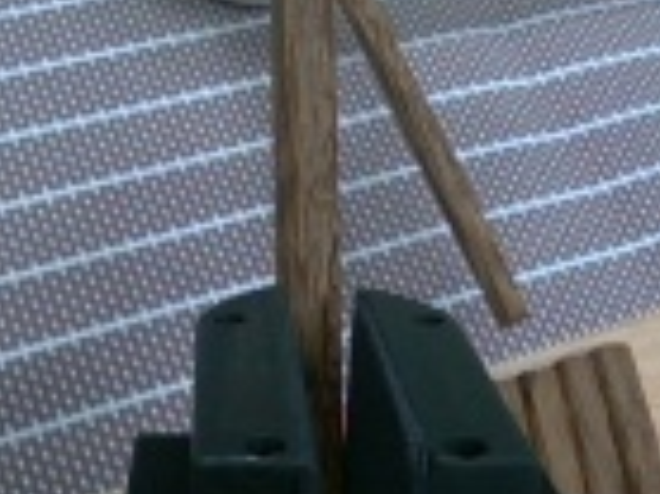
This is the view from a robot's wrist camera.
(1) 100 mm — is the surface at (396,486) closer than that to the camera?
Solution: yep
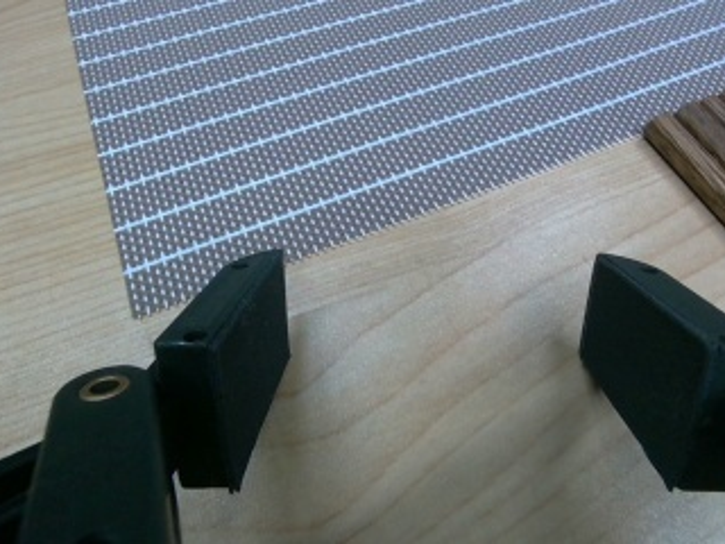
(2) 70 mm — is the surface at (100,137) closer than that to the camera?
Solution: nope
